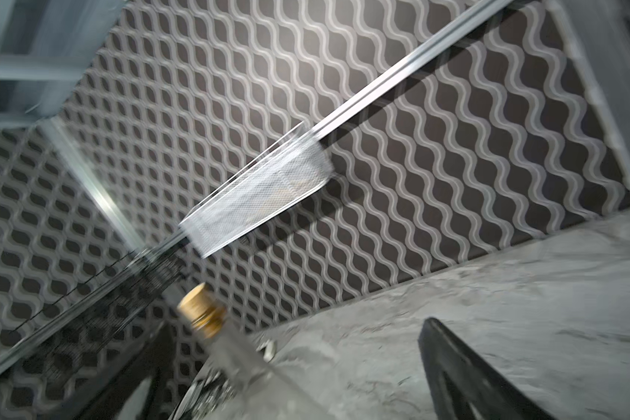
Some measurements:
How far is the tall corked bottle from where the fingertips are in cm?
15.7cm

